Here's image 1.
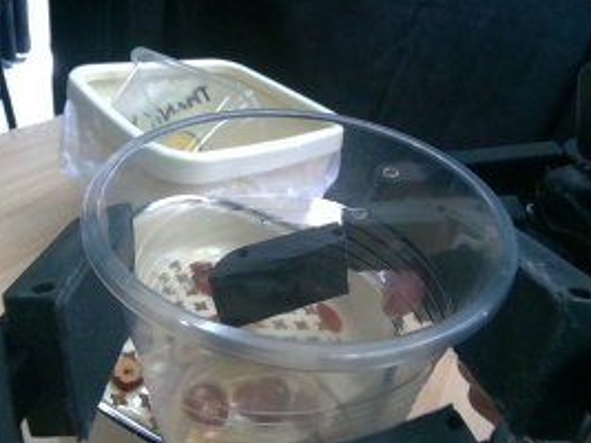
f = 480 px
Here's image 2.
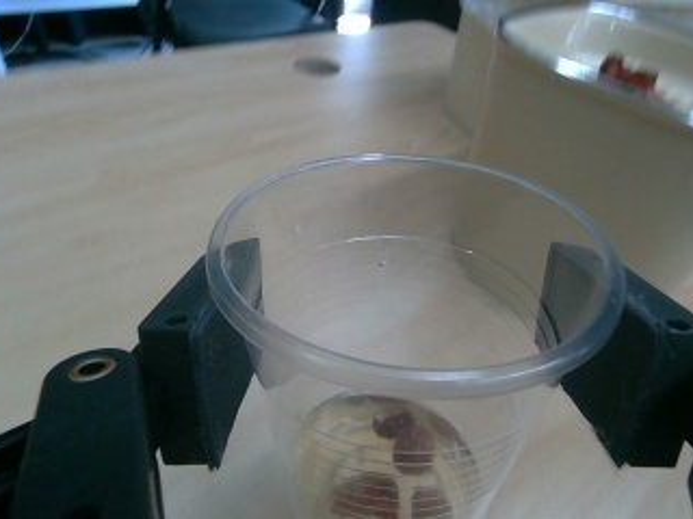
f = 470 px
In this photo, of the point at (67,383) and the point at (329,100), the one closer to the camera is the point at (67,383).
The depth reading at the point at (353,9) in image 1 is 46.1 inches.
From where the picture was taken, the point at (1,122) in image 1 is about 62.4 inches away.
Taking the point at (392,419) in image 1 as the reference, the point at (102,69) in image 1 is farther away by 9.7 inches.
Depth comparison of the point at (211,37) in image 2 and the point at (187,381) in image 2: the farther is the point at (211,37) in image 2.
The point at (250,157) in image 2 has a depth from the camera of 13.7 inches.
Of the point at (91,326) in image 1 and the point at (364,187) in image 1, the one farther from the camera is the point at (364,187) in image 1.
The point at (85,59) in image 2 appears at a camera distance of 69.0 inches.
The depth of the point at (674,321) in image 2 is 2.7 inches.
